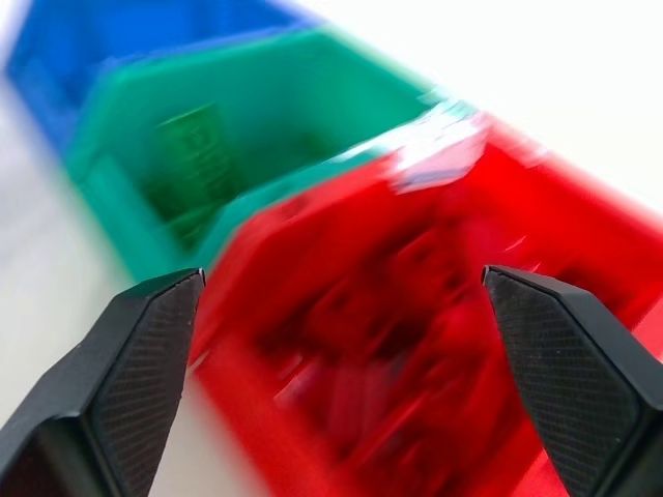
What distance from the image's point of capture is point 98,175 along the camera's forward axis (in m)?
0.198

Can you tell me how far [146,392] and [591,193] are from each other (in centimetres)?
18.5

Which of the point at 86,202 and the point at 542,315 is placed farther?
the point at 86,202

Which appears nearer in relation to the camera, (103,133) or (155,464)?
(155,464)

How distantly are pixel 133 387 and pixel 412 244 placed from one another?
0.156 metres

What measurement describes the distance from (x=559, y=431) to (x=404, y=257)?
129 millimetres

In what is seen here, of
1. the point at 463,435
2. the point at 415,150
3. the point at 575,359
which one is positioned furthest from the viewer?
the point at 415,150

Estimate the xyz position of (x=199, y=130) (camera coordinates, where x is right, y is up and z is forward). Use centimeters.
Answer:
(-6.7, 6.2, 21.6)

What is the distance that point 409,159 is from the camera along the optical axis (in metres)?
0.179

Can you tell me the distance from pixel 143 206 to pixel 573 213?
0.626ft

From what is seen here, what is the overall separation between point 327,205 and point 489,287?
0.070 m

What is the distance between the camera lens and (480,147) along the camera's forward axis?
20.3cm

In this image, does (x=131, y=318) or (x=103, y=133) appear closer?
(x=131, y=318)

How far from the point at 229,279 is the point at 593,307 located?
10.6 cm

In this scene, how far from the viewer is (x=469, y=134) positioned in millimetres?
197

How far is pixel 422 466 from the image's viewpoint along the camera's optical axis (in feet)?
0.460

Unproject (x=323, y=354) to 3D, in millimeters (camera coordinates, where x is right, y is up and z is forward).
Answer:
(-1, -44, 168)

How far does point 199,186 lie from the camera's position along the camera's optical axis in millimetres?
219

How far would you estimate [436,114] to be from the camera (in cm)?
20.8

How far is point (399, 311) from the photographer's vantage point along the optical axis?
18.5 cm

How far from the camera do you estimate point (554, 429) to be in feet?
0.238

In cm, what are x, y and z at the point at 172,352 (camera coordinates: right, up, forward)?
(-3.0, -2.1, 8.0)

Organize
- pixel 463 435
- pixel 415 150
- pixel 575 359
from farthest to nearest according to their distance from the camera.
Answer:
pixel 415 150
pixel 463 435
pixel 575 359
